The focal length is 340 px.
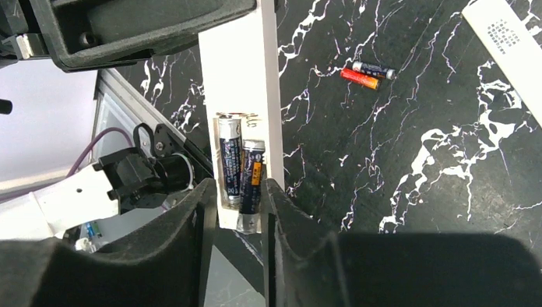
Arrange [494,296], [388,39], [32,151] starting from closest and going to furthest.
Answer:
[494,296] → [388,39] → [32,151]

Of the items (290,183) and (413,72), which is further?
(290,183)

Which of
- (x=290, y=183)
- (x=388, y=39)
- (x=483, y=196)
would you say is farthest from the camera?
(x=290, y=183)

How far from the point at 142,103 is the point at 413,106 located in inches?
18.88

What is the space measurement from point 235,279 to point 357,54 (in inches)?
15.13

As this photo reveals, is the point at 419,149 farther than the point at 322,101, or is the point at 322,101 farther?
the point at 322,101

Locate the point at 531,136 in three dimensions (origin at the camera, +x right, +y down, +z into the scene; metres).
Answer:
(0.216, -0.014, 0.288)

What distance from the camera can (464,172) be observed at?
32.2cm

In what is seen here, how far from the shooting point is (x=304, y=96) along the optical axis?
0.410 metres

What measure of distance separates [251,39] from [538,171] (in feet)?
0.937

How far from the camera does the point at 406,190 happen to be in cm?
35.8

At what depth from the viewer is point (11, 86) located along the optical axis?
573 mm

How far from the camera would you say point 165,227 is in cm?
8.8

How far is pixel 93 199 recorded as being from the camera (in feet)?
1.383

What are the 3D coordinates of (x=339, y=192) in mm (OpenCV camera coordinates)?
(81, 46, 404)

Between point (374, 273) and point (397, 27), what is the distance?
1.148 feet

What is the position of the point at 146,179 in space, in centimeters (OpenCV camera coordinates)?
(-17.2, 3.6, 45.9)

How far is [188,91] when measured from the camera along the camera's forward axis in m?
0.536

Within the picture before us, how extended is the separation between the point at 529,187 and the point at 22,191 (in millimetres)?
848

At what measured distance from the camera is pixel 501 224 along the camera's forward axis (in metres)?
0.312

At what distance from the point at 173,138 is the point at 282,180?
448 mm

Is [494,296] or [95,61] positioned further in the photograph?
[95,61]

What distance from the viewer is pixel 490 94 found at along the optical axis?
30.0 cm
